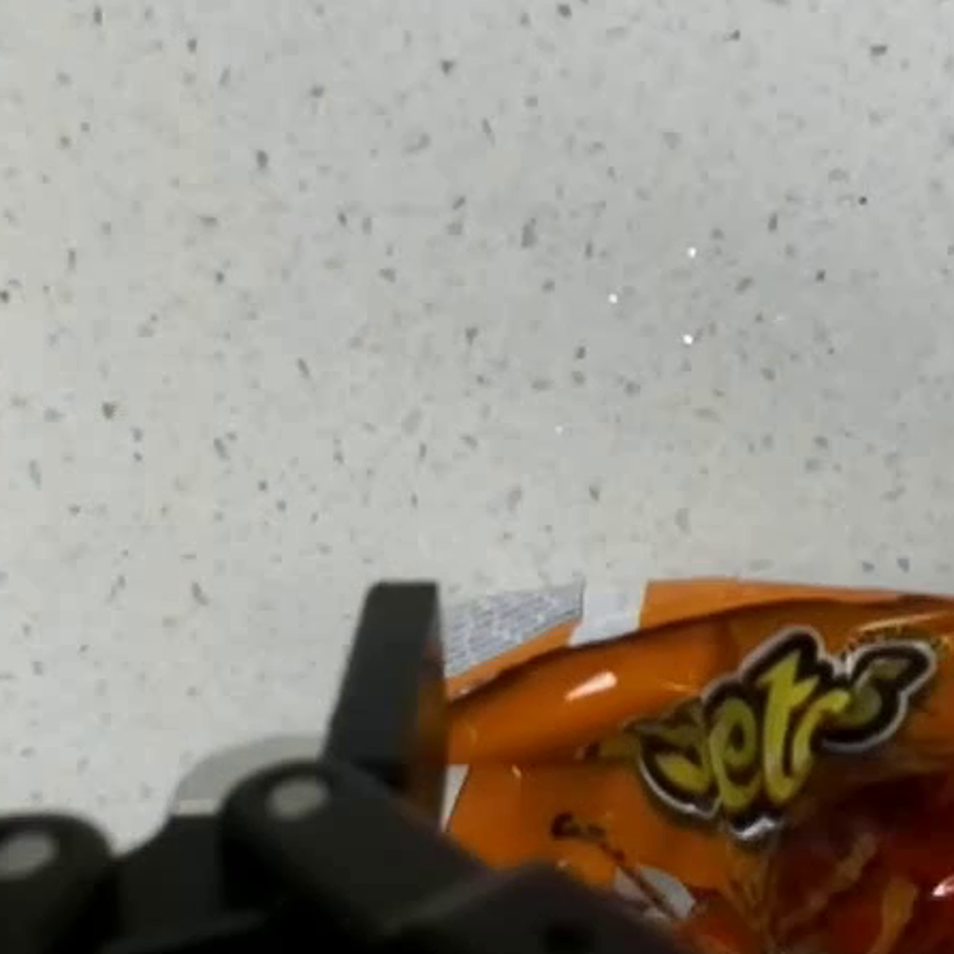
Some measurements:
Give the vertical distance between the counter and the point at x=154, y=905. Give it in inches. 6.6 in
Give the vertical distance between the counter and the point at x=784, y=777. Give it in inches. 1.9 in
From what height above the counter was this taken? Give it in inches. 10.3 in
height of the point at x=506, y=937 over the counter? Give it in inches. 7.2 in
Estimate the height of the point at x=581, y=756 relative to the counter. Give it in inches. 1.5 in
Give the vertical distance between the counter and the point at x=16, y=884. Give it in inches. 6.9 in
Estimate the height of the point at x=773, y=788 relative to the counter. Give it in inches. 1.9 in
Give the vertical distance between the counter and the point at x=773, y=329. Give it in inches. 0.0 in
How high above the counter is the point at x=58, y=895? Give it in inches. 6.9 in
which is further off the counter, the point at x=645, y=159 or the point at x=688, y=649 the point at x=688, y=649
